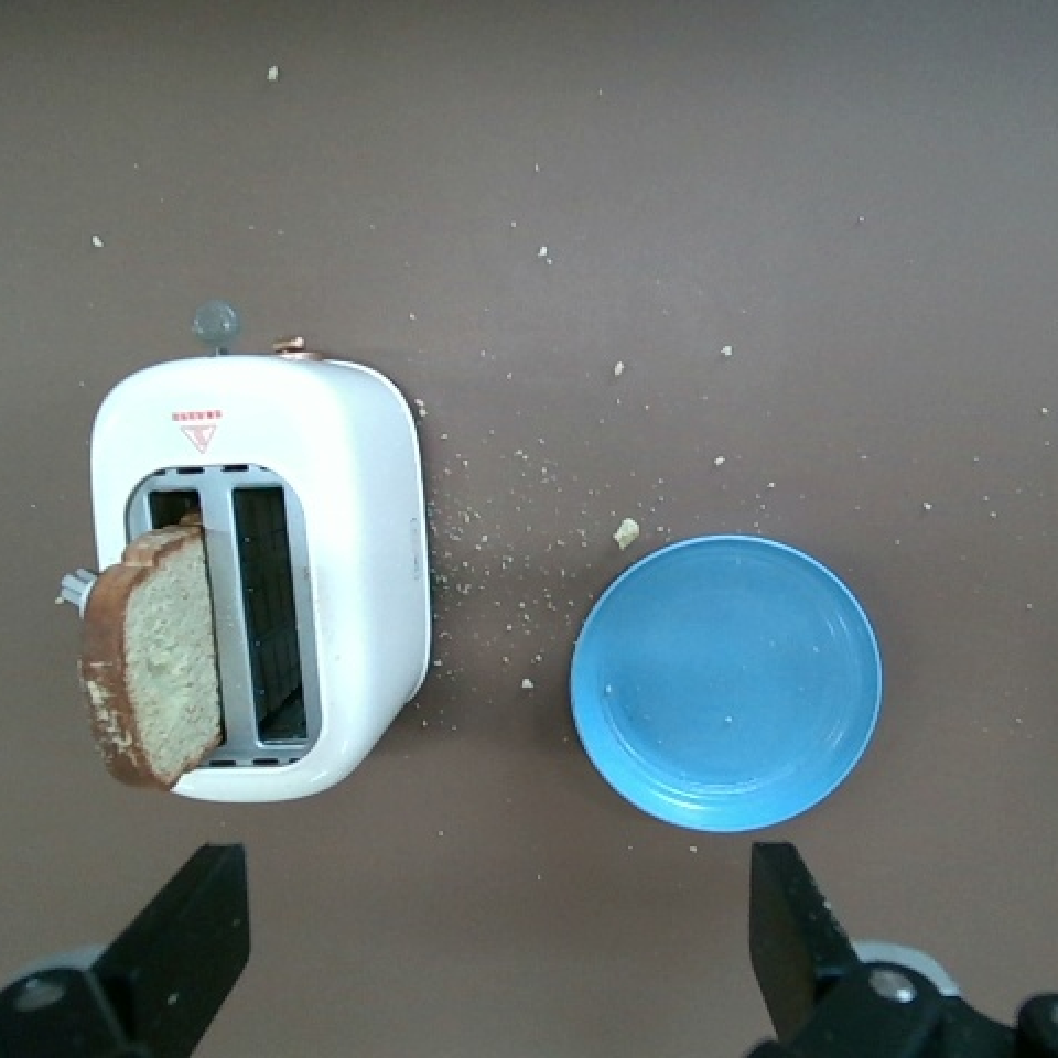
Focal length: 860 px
[request] Holding which one near the lens would let the robot see less of the scene, the blue plate at x=728, y=662 or the toast slice at x=148, y=673?
a. the toast slice b. the blue plate
[reply] b
[request] Should a claim that the toast slice at x=148, y=673 takes up more space than the blue plate at x=728, y=662 be corrected?
a. no b. yes
[reply] b
[request] Should the camera pan left to bring the blue plate at x=728, y=662 to the centre of the shot?
a. no b. yes
[reply] a
